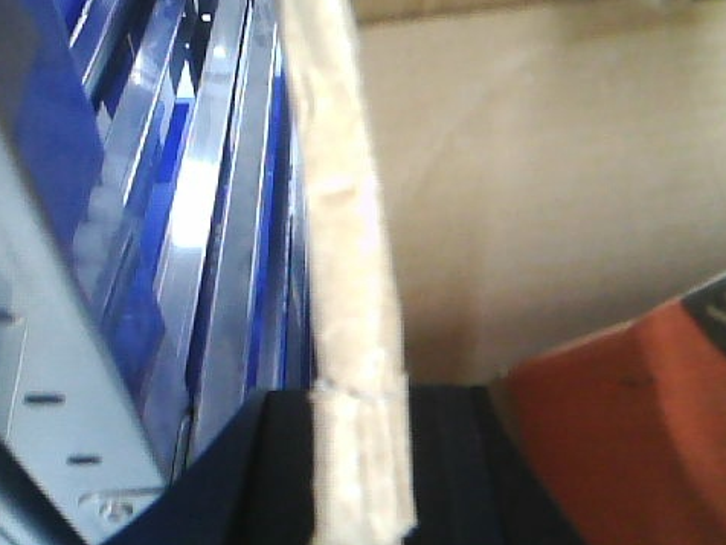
more remote of the orange-and-white carton seen at (647, 458) and the tall box seen at (328, 153) = orange-and-white carton
true distance the orange-and-white carton seen at (647, 458) to the tall box seen at (328, 153) (centimetres) = 11.4
distance camera to the surface at (359, 188) (centimetres) = 8.3
real distance the surface at (558, 371) to the surface at (359, 6) (centimetres) = 15.8
